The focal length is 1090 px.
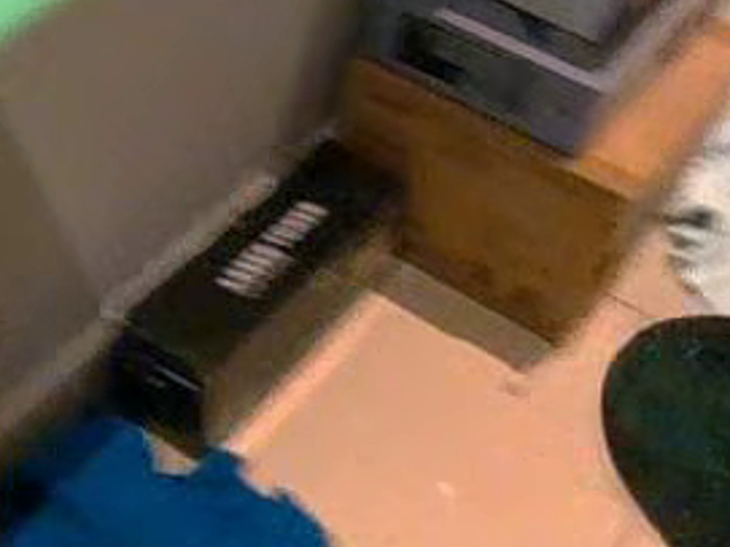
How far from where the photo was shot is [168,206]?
34.92 inches

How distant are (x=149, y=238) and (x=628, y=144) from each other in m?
0.42

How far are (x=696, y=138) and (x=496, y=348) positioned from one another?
26.3cm

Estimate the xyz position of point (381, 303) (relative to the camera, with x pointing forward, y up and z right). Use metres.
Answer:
(1.069, -0.030, 0.012)

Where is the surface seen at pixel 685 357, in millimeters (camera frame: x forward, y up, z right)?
(95, -7, 26)

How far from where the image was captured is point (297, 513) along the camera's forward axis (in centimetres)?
89.4

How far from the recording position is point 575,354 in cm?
106.3

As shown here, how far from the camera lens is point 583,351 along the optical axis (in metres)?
1.07

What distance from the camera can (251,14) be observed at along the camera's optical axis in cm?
84.6

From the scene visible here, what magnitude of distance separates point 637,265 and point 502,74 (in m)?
0.32

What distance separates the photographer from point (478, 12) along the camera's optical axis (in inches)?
37.68

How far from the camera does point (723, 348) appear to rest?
0.09 m

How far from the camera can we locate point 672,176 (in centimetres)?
106.0

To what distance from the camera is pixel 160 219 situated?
0.88 metres

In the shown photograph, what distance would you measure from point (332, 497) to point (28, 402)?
266mm

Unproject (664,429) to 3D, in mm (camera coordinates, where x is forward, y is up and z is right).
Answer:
(97, -13, 25)
